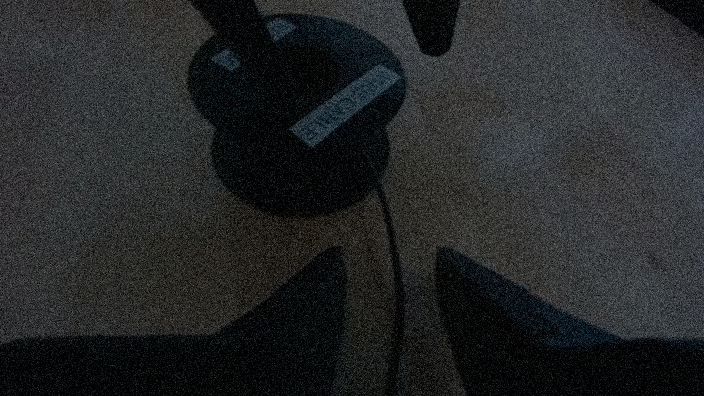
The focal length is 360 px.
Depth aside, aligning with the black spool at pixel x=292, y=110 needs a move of 3 cm to the left and 4 cm up.
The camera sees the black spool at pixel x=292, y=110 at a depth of 10 cm.
